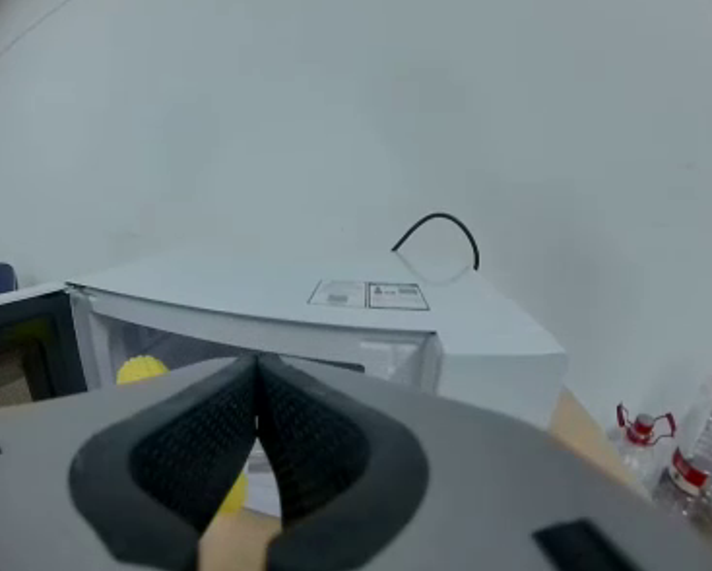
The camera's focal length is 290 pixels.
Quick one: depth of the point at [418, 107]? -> About 63.1 centimeters.
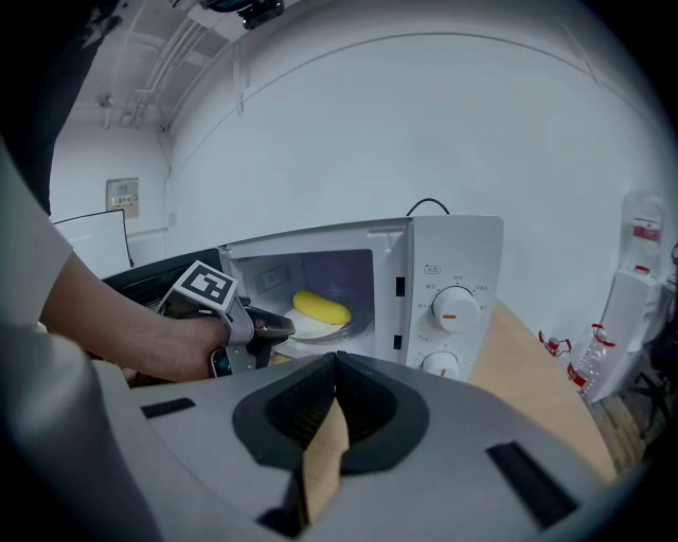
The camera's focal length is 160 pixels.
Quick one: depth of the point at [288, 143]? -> About 46.9 centimeters.
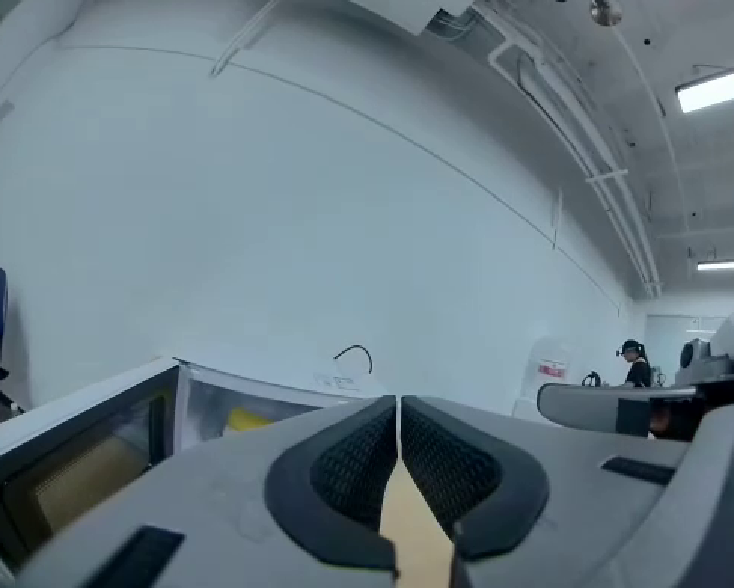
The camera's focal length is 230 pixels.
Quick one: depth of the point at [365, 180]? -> About 98.1 centimeters.
